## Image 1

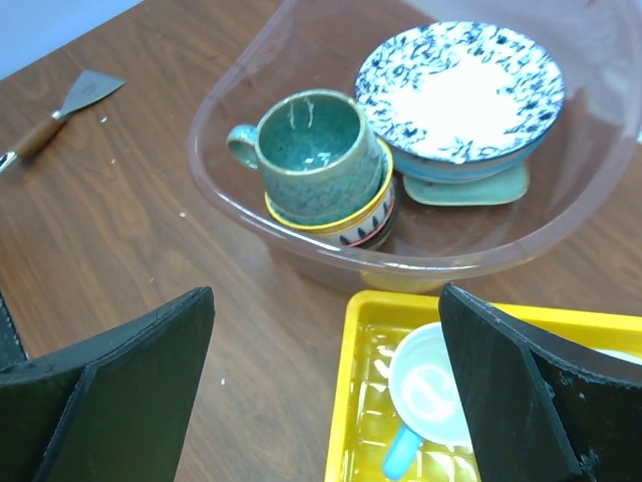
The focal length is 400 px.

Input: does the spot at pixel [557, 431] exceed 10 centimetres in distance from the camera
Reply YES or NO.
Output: NO
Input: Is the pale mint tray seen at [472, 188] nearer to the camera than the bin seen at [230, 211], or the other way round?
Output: the bin
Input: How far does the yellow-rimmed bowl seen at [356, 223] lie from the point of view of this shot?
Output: ~34.1 centimetres
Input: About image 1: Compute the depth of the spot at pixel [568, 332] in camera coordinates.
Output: ~33.8 centimetres
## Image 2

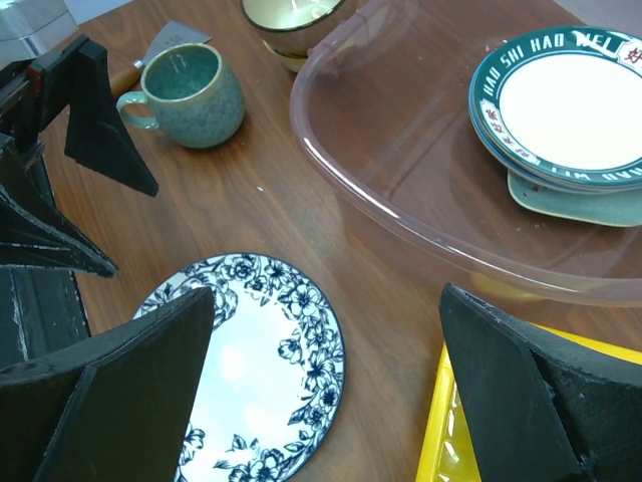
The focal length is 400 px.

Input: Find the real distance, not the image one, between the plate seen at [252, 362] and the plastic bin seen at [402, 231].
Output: ~20.7 centimetres
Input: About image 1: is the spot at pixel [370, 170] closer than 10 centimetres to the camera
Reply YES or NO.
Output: NO
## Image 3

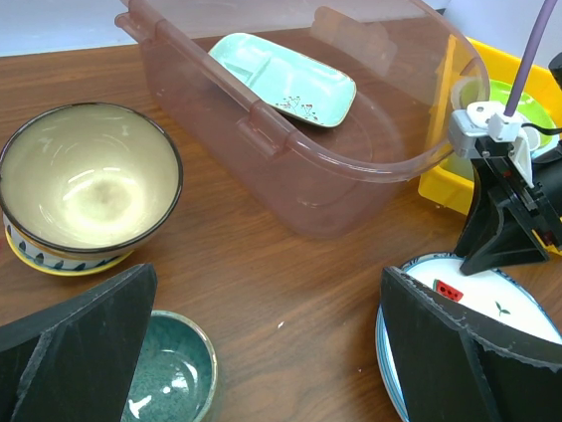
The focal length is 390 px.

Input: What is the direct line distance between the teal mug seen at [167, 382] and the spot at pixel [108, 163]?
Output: ~19.3 centimetres
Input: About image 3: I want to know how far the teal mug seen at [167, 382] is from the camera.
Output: ~32.4 centimetres
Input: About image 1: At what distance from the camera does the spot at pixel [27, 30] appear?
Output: ~65.5 centimetres
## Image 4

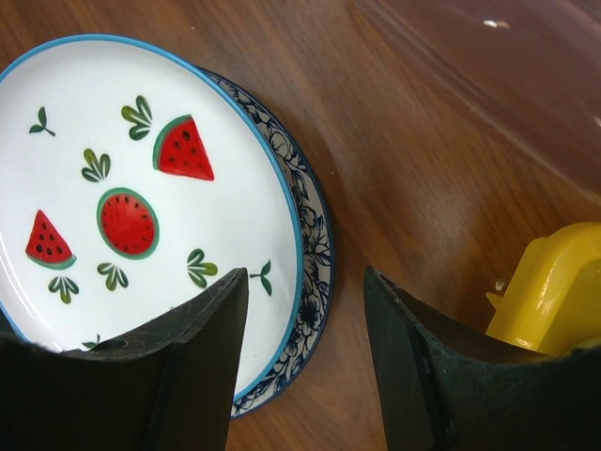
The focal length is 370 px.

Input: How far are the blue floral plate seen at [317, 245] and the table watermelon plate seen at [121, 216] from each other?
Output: ~11.0 centimetres
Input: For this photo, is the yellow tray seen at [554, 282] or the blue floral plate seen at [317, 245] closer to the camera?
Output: the yellow tray
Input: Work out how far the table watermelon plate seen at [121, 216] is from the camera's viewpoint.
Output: ~20.3 centimetres
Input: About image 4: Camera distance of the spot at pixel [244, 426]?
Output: ~24.9 centimetres
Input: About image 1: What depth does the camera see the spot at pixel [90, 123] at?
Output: ~58.3 centimetres
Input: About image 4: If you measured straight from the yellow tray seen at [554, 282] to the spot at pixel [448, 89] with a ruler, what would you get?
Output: ~10.7 centimetres
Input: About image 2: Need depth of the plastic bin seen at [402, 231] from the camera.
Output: ~24.1 centimetres
